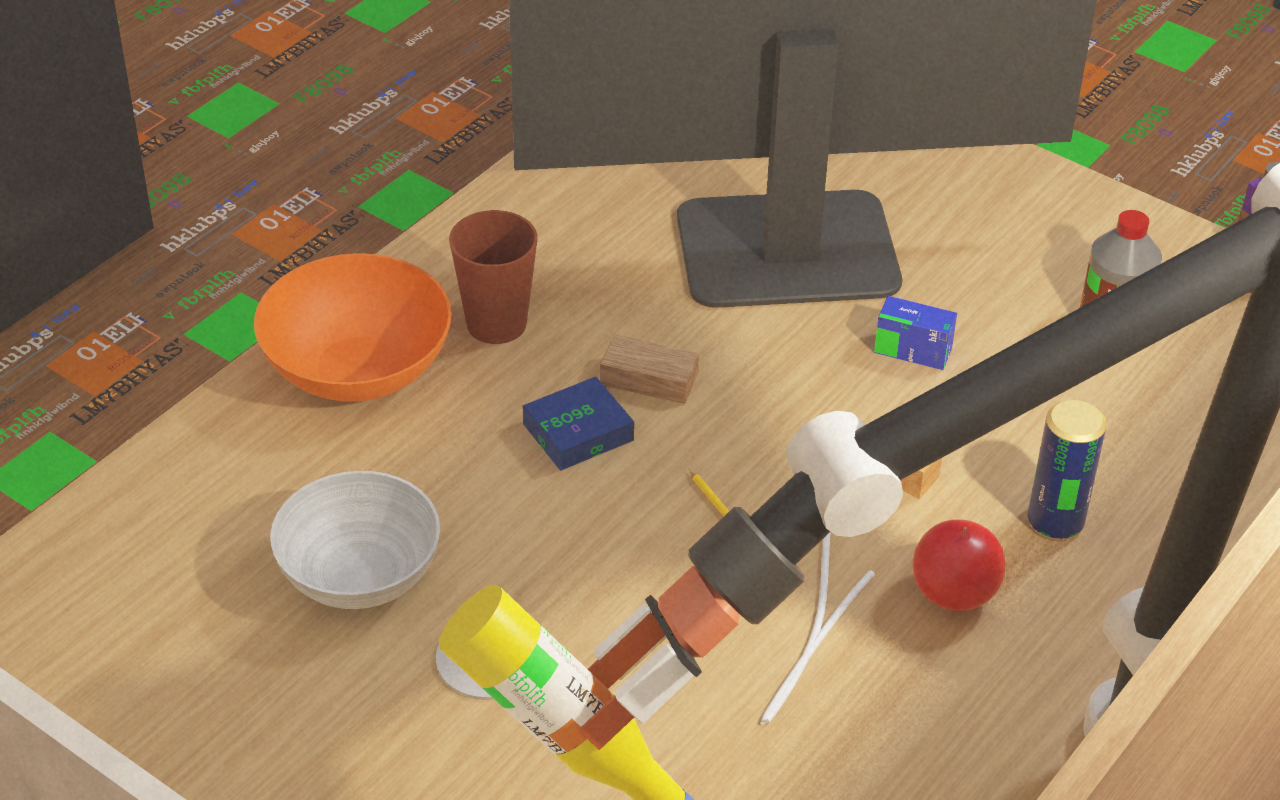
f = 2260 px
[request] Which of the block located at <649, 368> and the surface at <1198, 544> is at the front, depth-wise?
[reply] surface at <1198, 544>
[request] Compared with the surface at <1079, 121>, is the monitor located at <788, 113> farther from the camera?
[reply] No.
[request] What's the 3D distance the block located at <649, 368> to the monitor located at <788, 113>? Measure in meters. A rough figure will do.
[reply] 0.3
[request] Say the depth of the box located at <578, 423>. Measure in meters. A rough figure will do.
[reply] 2.1
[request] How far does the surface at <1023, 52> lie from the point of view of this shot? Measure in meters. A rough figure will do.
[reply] 2.2
